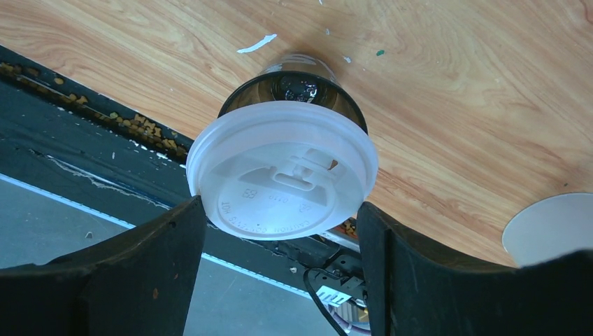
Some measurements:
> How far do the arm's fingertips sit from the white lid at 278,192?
0.6 inches.
